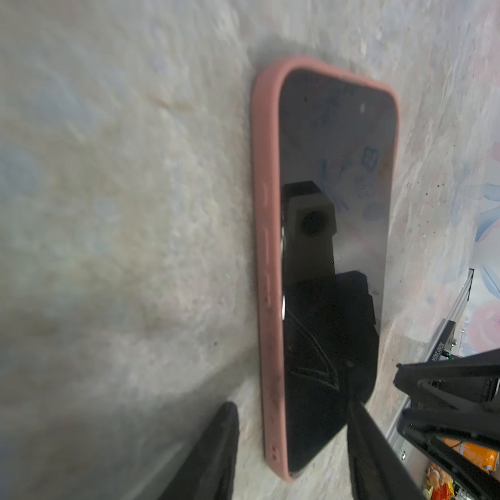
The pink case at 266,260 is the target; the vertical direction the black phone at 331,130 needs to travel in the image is down.
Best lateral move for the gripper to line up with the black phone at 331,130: right.
